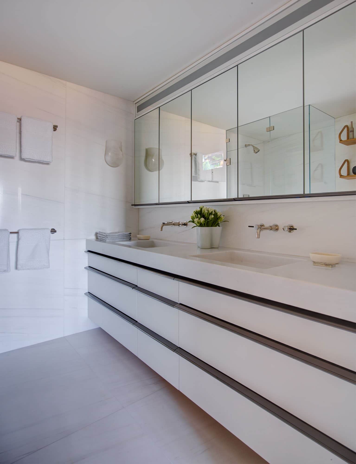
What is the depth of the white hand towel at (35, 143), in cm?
223.8
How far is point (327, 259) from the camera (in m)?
1.279
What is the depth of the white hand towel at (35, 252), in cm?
223.2
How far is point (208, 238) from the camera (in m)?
1.931
